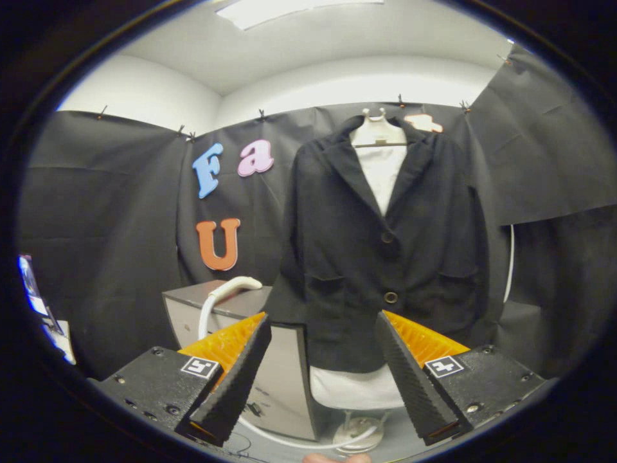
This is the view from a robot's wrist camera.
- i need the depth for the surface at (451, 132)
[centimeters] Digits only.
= 77.5
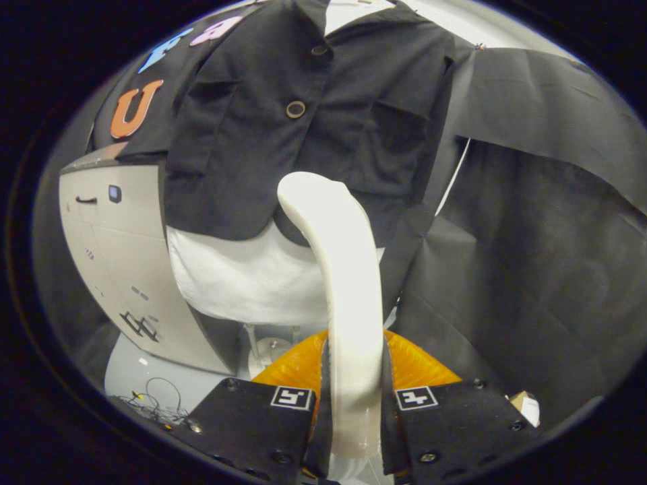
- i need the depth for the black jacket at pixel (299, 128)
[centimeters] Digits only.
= 24.2
